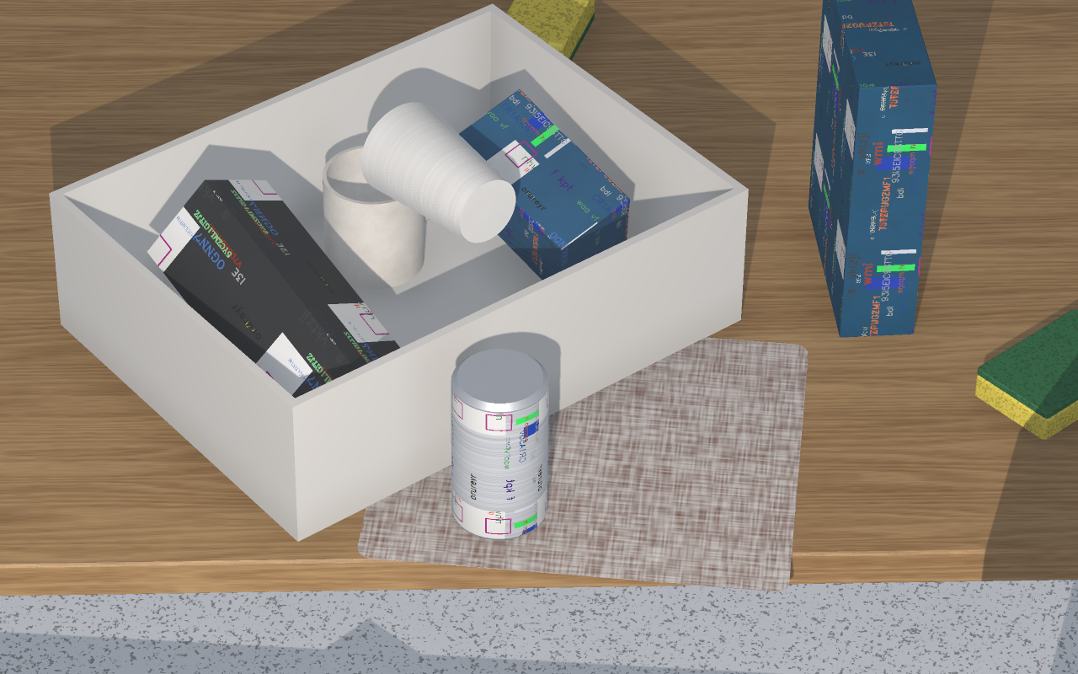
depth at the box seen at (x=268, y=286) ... 2.56 m
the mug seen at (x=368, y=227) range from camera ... 2.72 m
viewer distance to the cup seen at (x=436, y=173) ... 2.64 m
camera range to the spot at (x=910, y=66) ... 2.60 m
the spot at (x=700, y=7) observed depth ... 3.06 m
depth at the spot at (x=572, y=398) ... 2.66 m
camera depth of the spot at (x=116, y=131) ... 2.91 m
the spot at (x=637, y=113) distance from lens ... 2.73 m
